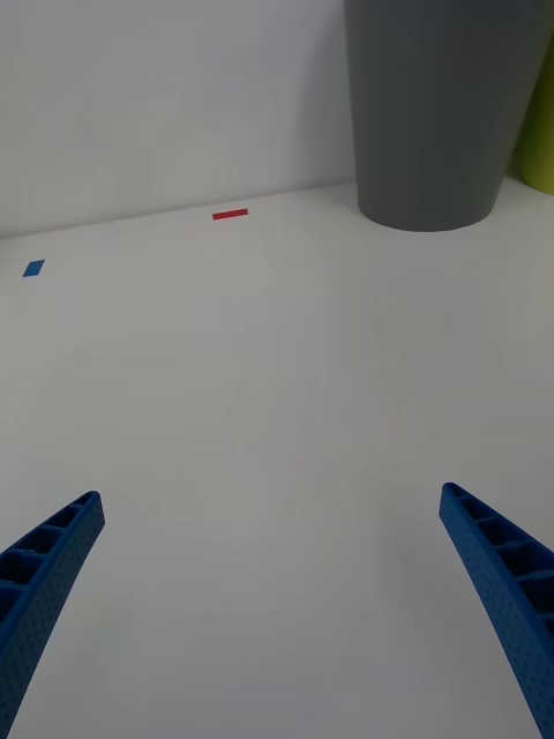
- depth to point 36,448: 0.32 m
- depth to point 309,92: 0.55 m
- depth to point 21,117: 0.52 m
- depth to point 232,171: 0.60 m
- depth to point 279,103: 0.56 m
